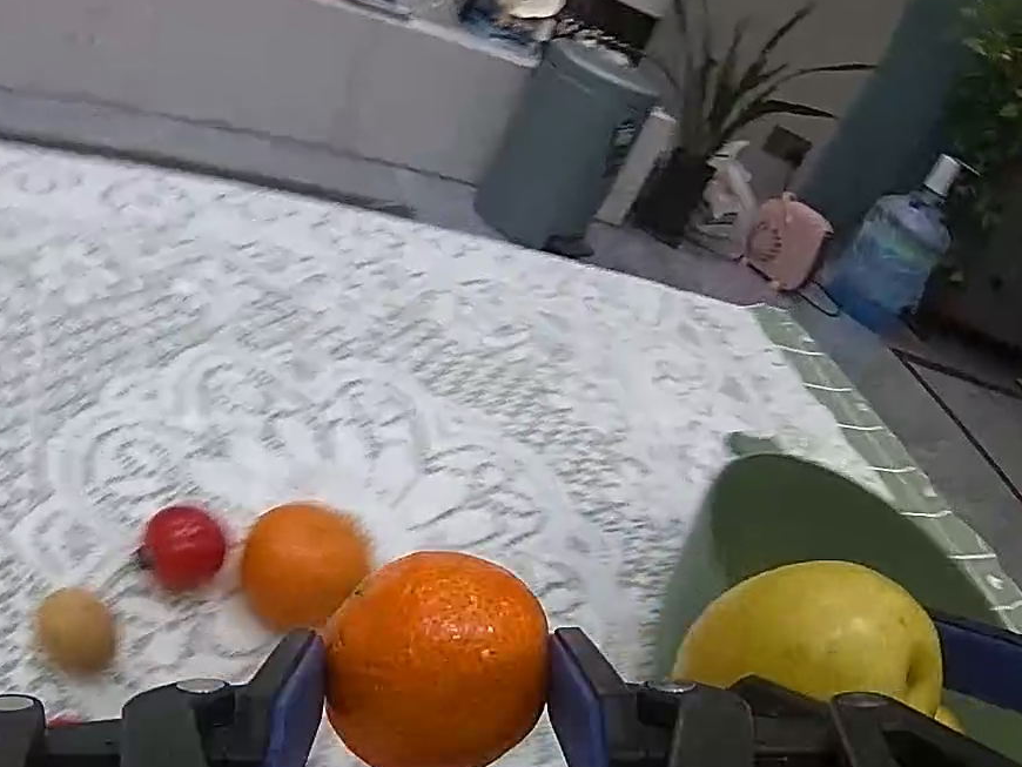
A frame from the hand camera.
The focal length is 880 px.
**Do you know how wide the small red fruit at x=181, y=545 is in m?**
0.030

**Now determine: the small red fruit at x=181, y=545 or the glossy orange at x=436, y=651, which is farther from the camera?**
small red fruit

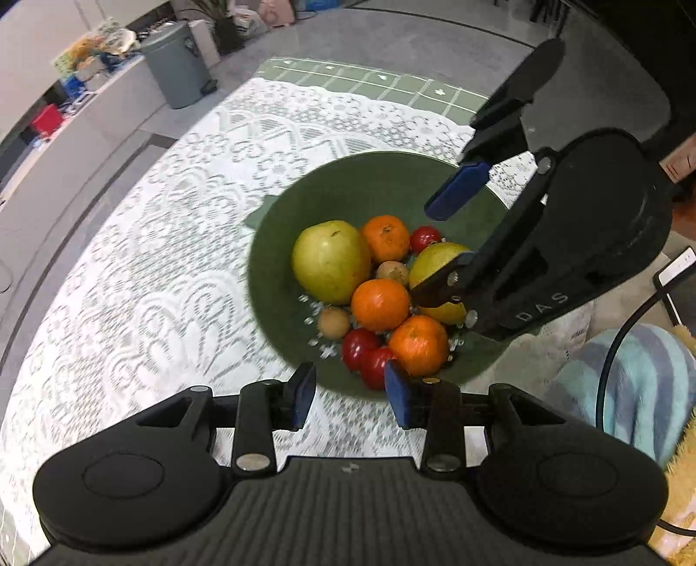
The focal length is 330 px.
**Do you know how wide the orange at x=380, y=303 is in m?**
0.044

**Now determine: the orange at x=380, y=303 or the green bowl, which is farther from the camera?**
green bowl

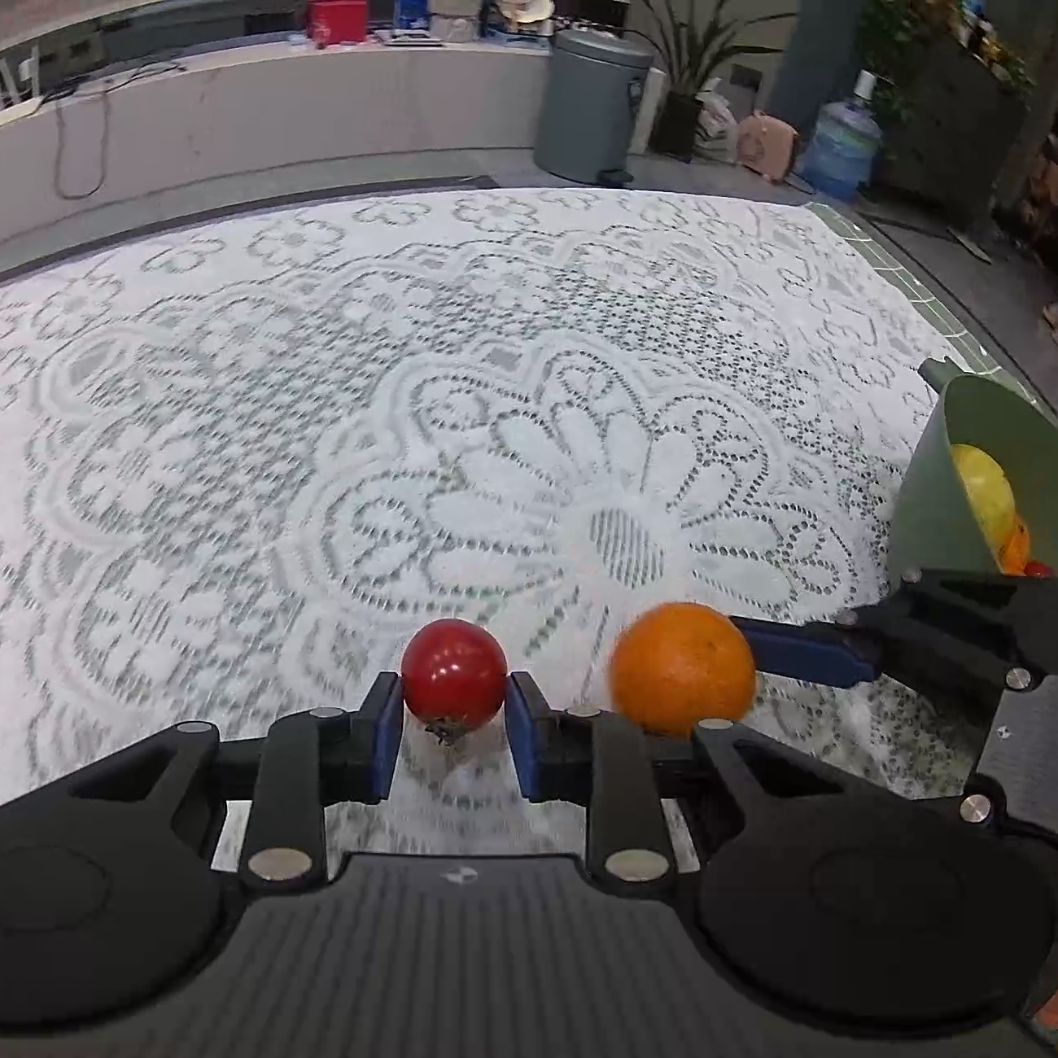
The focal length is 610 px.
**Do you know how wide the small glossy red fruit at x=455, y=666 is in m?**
0.029

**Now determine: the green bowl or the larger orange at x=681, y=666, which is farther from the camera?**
green bowl

